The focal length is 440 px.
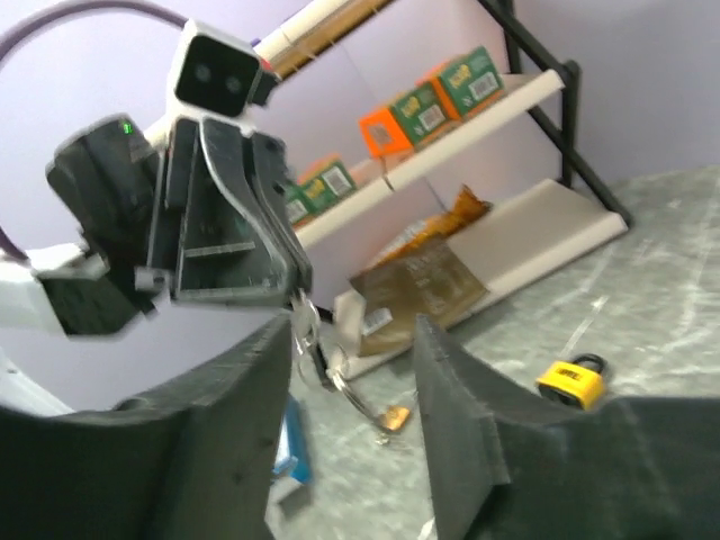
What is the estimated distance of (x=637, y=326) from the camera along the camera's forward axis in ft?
1.438

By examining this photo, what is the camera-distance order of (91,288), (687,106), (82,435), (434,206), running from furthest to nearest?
1. (434,206)
2. (687,106)
3. (91,288)
4. (82,435)

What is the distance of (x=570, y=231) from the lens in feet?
1.982

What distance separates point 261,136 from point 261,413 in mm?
188

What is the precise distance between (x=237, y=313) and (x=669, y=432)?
2.787 feet

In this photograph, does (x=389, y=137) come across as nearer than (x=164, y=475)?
No

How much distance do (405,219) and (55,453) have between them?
0.912m

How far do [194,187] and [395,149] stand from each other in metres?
0.489

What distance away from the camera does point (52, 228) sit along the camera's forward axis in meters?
0.770

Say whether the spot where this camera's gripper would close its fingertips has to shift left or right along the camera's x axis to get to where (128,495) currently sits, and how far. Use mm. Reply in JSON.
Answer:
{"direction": "left", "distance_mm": 25}

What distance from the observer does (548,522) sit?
4.7cm

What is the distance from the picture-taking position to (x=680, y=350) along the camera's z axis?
1.274 ft

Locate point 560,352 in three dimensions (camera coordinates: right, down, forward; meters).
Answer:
(0.204, 0.090, 0.468)

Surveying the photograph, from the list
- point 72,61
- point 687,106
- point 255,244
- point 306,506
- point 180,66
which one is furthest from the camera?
point 72,61

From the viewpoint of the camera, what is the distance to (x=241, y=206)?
208mm

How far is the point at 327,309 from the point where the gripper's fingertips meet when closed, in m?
0.736

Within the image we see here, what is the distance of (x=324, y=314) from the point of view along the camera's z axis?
33.25 inches

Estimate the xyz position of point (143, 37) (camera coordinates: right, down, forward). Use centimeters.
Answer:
(-40.4, -41.3, 78.7)

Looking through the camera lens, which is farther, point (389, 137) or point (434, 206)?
point (434, 206)

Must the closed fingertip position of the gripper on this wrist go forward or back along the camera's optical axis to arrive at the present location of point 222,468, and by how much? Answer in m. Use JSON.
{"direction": "back", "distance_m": 0.070}

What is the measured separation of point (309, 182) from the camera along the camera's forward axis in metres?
0.645

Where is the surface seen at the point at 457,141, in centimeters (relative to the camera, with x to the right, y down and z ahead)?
(10.8, -15.3, 53.5)

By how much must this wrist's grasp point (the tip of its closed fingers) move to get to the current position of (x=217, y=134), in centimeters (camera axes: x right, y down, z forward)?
(-7.5, -9.0, 8.7)

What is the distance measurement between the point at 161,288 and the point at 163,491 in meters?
0.188

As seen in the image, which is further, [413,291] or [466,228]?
[466,228]

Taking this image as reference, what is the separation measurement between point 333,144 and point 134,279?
67.3cm

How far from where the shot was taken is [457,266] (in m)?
0.652
